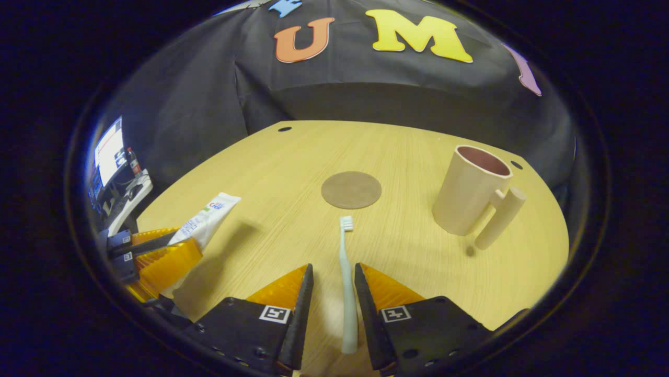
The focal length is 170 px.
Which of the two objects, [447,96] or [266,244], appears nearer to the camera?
[266,244]

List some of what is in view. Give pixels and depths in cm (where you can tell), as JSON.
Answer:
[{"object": "lit screen", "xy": [108, 149]}, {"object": "pale toothbrush", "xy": [345, 277], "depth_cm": 14.0}, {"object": "beige cup", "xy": [470, 190], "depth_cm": 13.1}, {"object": "round brown coaster", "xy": [351, 190], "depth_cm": 25.6}]

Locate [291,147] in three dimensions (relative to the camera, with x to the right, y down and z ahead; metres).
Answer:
(-0.116, -0.137, 0.417)

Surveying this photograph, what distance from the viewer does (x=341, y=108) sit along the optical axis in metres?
0.581

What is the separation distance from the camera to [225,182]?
0.317 meters

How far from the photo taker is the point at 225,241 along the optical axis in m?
0.184

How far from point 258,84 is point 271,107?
18.9 centimetres

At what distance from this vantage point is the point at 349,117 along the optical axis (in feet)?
1.945

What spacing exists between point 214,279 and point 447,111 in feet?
2.408

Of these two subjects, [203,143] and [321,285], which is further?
[203,143]

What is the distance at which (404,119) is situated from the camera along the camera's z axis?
1.672 ft

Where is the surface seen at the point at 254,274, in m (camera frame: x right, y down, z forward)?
(-0.089, 0.099, 0.147)

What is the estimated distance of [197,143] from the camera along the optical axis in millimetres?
601

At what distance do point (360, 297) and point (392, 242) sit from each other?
9.3 centimetres

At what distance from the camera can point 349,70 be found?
0.459 m

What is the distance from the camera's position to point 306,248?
6.94 inches

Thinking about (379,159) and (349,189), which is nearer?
(349,189)

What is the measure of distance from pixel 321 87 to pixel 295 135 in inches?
11.12
